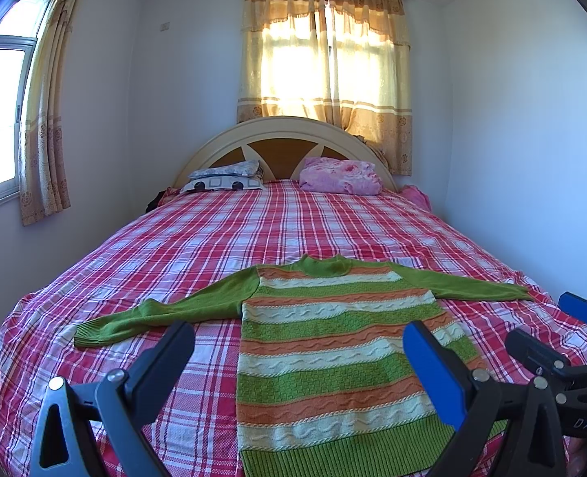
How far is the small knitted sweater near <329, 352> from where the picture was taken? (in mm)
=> ~358 mm
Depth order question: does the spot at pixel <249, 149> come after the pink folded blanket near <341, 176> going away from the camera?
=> yep
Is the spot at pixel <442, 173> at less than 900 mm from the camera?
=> nope
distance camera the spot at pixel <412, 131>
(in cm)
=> ~182.7 cm
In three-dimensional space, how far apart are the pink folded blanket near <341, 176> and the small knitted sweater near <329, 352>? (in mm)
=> ~1385 mm
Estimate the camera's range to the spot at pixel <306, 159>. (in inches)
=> ~75.0 in
